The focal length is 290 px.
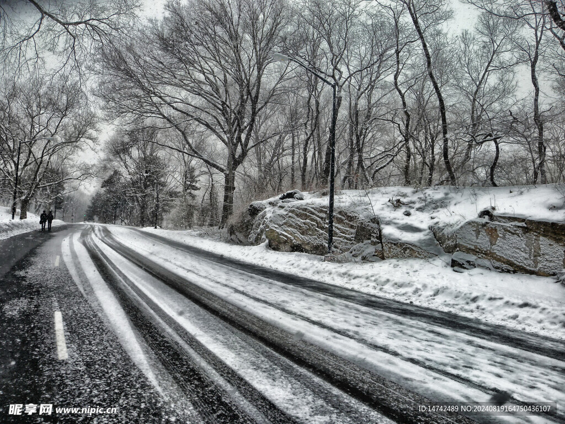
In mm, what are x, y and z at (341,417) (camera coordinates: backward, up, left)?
(-2029, -1414, -409)

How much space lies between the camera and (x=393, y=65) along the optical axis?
18906 millimetres

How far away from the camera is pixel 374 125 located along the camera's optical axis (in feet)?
60.0

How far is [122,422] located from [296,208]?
11.0 m

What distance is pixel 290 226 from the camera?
1250 centimetres

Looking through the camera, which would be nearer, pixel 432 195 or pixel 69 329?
pixel 69 329

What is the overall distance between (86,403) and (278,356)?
162 centimetres

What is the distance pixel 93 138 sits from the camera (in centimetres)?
3384

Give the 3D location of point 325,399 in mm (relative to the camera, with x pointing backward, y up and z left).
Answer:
(-2234, -1423, -325)

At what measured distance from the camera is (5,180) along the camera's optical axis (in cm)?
3475

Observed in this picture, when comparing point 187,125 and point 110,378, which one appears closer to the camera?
point 110,378

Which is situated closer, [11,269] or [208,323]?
[208,323]

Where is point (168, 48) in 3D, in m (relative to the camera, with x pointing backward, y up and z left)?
(-16.47, 9.16, 6.41)

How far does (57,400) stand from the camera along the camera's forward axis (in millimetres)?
2092

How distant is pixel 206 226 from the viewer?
28.1 metres

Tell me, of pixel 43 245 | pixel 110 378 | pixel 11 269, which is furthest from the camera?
pixel 43 245

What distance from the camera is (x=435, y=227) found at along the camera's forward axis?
27.5ft

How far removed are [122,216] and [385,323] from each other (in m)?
83.4

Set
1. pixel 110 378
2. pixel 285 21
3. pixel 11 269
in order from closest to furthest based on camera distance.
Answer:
1. pixel 110 378
2. pixel 11 269
3. pixel 285 21

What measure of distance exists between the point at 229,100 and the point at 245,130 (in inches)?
128

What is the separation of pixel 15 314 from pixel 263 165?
2502 cm

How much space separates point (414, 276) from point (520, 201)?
126 inches

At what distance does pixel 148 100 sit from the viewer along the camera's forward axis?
17.2m
